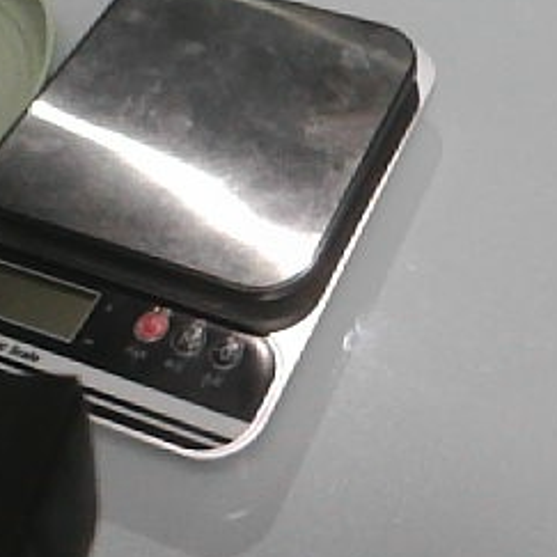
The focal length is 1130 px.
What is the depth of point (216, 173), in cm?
42.3
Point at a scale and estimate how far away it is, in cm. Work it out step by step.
Position in the image: (179, 195)
Endpoints: (17, 124), (335, 278)
Apparent size = √((335 − 17)² + (278 − 124)²) = 353 px
Actual size ≈ 14.0 cm
Depth = focal length × actual size / apparent size = 1130 × 14.0 / 353 = 44.8 cm
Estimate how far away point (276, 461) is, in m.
0.386
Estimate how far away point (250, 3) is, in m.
0.488
